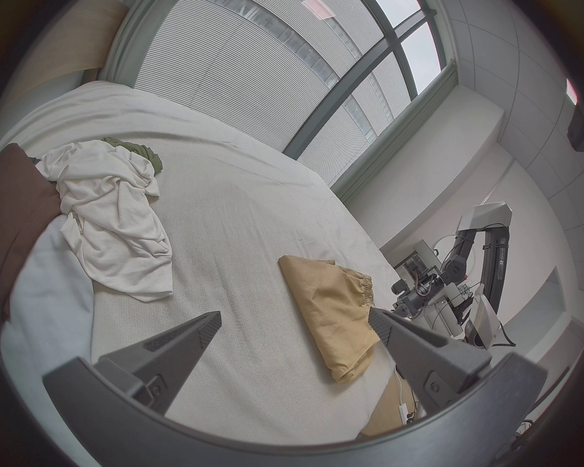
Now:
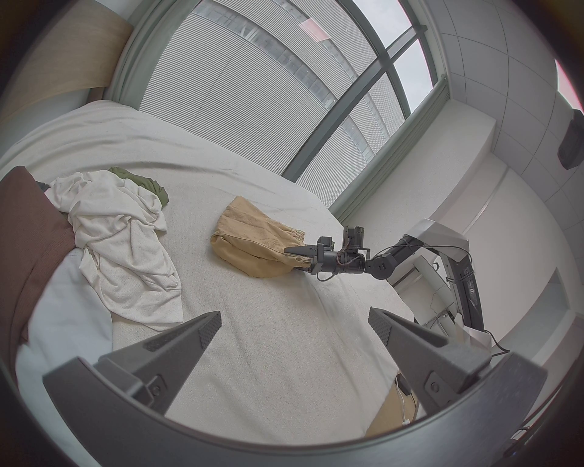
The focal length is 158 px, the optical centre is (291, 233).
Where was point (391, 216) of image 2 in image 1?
[392, 200]
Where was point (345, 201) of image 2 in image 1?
[347, 182]
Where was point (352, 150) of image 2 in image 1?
[355, 130]
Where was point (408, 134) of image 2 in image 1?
[412, 117]
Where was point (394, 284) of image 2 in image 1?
[396, 266]
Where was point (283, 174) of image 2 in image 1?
[283, 151]
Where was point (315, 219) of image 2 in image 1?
[317, 196]
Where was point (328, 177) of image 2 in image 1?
[329, 157]
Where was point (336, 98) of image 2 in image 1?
[339, 77]
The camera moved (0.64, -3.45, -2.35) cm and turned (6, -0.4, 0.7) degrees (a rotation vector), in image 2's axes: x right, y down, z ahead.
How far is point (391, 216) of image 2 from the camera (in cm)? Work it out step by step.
In image 1: (392, 200)
Lens distortion: too large to triangulate
Depth by eye ≈ 175.8 cm
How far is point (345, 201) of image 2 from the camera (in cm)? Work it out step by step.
In image 1: (347, 182)
Lens distortion: small
Without the rotation = (347, 182) rotated by (-6, 0.4, -0.7) degrees = (346, 199)
Shift in y = 199 - 201 = -2 px, too small to triangulate
Depth by eye ≈ 184.3 cm
